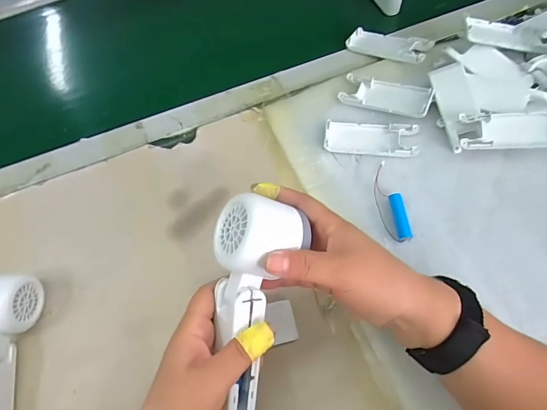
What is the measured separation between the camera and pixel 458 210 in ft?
1.339

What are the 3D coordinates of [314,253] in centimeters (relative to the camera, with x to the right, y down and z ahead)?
(2.8, 3.3, 26.5)

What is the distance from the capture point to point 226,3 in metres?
0.657

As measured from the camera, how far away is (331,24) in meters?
0.645

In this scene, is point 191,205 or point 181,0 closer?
point 191,205

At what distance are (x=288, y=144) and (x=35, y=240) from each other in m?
0.312

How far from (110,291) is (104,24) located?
511mm

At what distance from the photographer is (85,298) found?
41.1 cm

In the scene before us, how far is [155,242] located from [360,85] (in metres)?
0.304

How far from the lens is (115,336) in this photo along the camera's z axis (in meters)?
0.392

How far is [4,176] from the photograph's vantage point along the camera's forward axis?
0.480m

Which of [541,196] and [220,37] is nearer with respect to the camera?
[541,196]

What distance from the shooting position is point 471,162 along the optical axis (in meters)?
0.423

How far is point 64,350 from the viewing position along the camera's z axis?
1.284ft

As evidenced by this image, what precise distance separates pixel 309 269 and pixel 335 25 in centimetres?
52.0

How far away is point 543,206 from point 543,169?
4.3 cm

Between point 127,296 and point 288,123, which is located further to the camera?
point 288,123

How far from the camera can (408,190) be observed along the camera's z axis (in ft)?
1.382

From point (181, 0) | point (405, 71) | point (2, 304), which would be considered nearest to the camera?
point (2, 304)

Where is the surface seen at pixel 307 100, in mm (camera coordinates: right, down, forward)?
(42, -129, 474)

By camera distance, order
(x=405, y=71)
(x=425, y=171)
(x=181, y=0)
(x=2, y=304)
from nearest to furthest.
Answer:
(x=2, y=304)
(x=425, y=171)
(x=405, y=71)
(x=181, y=0)

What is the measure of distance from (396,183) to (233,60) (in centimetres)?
42.4

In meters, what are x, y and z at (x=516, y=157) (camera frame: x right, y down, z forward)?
(0.259, -0.051, 0.409)
